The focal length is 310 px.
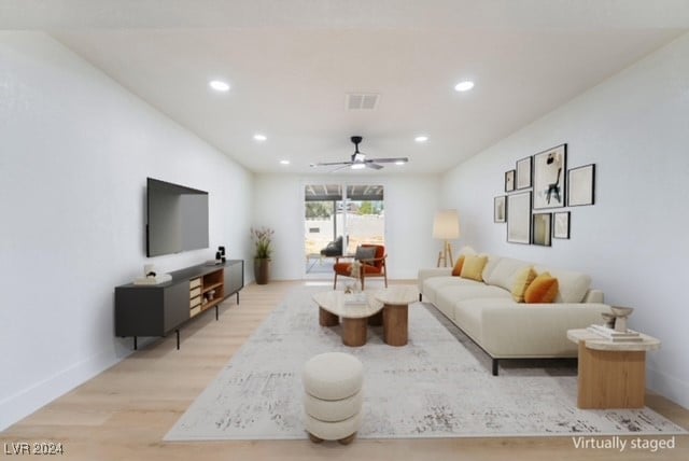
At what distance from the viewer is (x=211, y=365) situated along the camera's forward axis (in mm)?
2836

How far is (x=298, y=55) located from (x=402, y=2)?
104 cm

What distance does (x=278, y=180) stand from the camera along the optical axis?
24.3ft

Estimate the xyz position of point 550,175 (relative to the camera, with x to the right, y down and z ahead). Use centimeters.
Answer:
(236, -64, 357)

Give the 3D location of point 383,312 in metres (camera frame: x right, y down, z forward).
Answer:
(0.43, 0.90, 3.41)

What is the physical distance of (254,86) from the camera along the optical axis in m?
2.85

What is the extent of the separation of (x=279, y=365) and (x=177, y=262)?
206 centimetres

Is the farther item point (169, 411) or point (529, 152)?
point (529, 152)

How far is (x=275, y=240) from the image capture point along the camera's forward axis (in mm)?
7418

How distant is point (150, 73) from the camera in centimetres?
264

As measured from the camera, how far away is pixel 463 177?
6.23m

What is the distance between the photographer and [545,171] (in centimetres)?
367

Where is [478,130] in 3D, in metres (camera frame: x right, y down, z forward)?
(1.79, -1.33, 4.17)

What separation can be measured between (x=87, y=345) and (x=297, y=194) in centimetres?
528

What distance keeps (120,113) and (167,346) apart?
2353 millimetres

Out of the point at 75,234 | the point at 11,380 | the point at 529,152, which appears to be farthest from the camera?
the point at 529,152

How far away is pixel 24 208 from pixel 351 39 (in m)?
2.45

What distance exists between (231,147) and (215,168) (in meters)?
0.46

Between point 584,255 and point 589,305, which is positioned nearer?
point 589,305

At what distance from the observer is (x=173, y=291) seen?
2.99 m

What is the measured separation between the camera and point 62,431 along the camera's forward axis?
191cm

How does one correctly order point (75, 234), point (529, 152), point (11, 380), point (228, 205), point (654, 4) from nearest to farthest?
1. point (654, 4)
2. point (11, 380)
3. point (75, 234)
4. point (529, 152)
5. point (228, 205)
